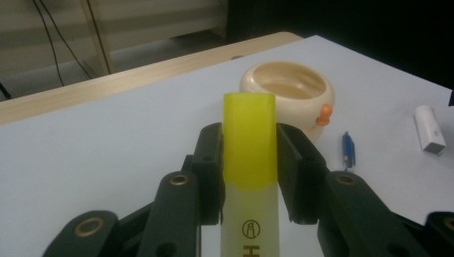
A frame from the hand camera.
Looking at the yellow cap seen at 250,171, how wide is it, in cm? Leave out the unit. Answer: 2.1
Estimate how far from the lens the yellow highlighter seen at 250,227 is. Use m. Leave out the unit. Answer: 0.084
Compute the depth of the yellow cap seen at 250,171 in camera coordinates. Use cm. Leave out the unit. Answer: 9.1
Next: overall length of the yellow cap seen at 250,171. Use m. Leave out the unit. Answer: 0.037
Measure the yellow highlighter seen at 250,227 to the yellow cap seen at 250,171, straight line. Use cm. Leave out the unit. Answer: 2.0
